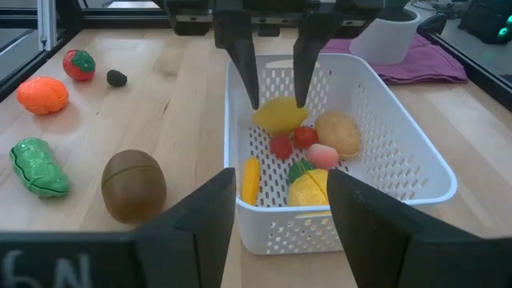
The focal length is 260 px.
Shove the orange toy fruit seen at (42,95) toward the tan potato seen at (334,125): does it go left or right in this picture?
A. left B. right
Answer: B
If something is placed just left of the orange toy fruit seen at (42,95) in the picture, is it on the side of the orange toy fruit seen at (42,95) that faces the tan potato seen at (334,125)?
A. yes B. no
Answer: B
